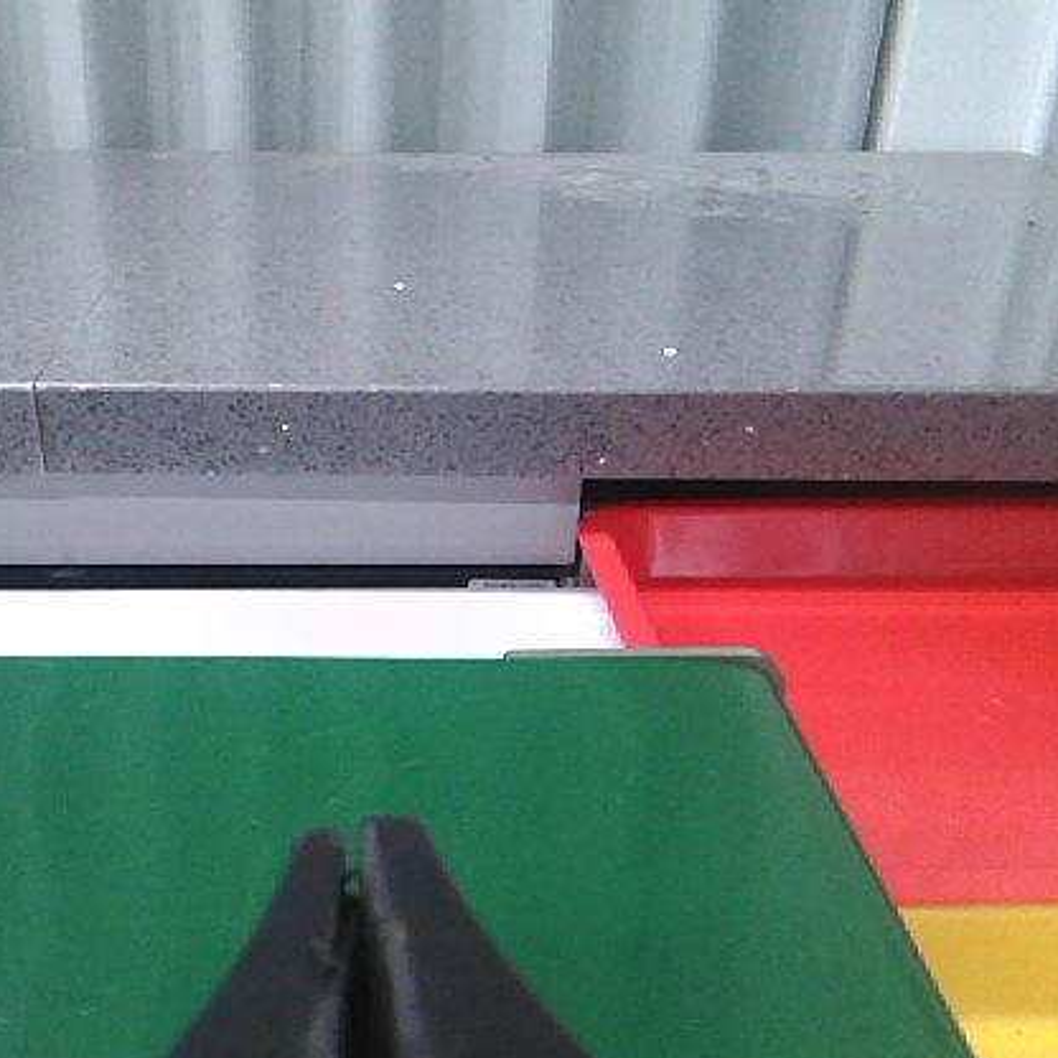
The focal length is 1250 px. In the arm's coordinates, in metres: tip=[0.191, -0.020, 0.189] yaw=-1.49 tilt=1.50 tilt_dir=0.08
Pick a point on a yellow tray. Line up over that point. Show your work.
Yellow tray: at (1056, 990)
Where the gripper would land: below the image
Error right in the image ≈ 0.184 m
Error up in the image ≈ 0.166 m
Image right, in the arm's axes = (cos(yaw), sin(yaw)) = (cos(-1.49), sin(-1.49)) = (0.081, -0.997)
Image up, in the arm's axes = (-sin(yaw), cos(yaw)) = (0.997, 0.081)
Move = error right * image right + error up * image up = 0.184 * (0.081, -0.997) + 0.166 * (0.997, 0.081) = (0.180, -0.170) m
Goal = tip + move = (0.191, -0.020) + (0.180, -0.170) = (0.371, -0.190) m
Length of the move = sqrt(0.180^2 + (-0.170)^2) = 0.248 m
Lined up before the move (within 0.02 m)? 0.248 >= 0.02, so no
